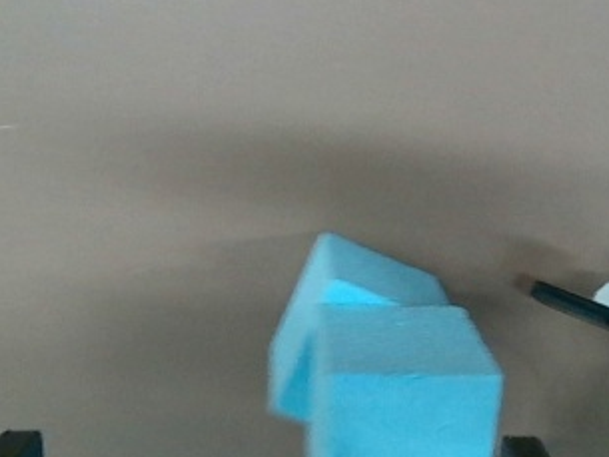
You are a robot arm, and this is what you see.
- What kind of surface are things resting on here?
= A plain greyish-brown surface
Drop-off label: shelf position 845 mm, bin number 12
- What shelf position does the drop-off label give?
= 845 mm
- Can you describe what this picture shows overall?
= Two light blue blocks sit close together near the bottom of the view, on a plain greyish-brown surface with soft shadows. A thin dark rod-like object comes in from the right edge beside a bit of something white. Dark tips show at the bottom edge, and the image is a little blurry.
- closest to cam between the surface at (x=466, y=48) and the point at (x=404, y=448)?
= point at (x=404, y=448)
